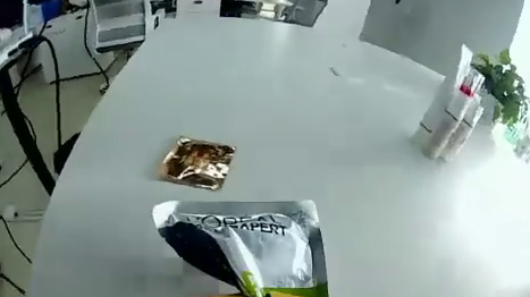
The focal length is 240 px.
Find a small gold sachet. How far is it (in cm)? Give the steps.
Position in the image: (196, 162)
Edges: (165, 156), (229, 169)
Size in pixels = √((229 - 165)² + (169 - 156)²) = 65 px
Actual size ≈ 6.6 cm
Distance = focal length · actual size / size in pixels = 240 · 6.6 / 65 = 24.4 cm
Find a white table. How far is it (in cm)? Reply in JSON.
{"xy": [380, 208], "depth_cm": 23.2}
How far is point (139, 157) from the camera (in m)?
0.224
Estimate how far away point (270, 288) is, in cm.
10.8
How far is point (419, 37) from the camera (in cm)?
198.2
